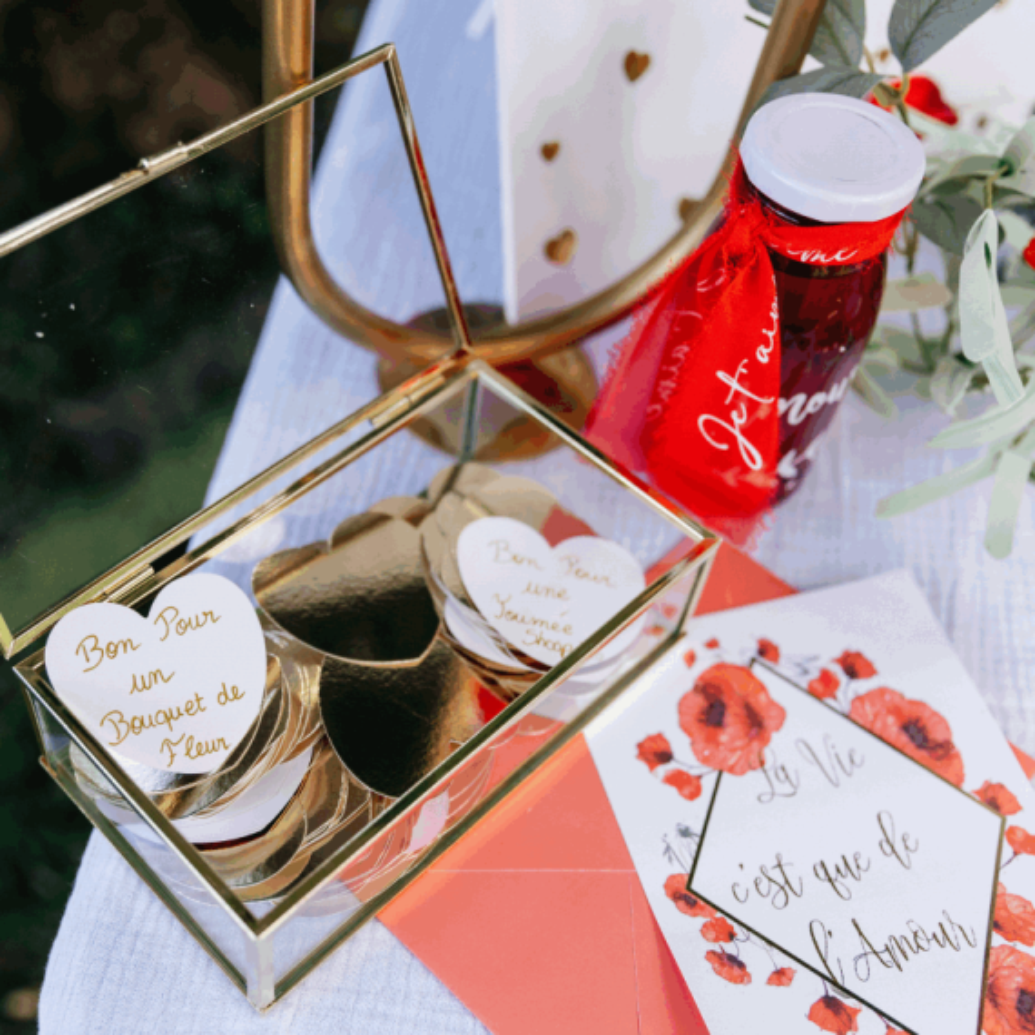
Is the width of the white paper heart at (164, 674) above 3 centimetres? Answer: Yes.
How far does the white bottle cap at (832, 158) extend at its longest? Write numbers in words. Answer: Five centimetres.
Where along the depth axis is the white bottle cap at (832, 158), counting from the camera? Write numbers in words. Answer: Forty-four centimetres.
